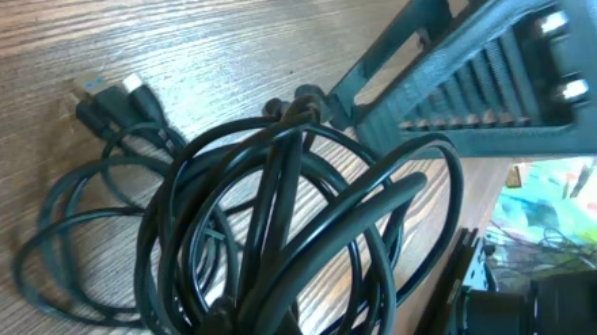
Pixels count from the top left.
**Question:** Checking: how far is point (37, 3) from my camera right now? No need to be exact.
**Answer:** approx. 180 mm

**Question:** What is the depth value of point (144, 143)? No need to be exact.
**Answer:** approx. 216 mm

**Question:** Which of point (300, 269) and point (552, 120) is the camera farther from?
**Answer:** point (552, 120)

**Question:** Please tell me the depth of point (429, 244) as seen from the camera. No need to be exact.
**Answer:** approx. 512 mm

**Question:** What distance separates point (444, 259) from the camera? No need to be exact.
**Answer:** approx. 543 mm

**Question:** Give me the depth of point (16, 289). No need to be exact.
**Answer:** approx. 163 mm

